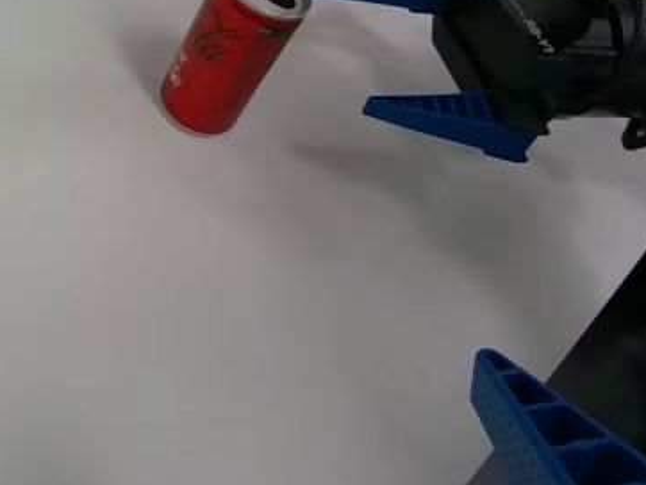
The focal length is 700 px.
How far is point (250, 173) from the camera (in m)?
0.43
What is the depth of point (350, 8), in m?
0.58
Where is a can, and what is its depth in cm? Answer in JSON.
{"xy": [250, 9], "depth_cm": 35.2}
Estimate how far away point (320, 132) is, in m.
0.48
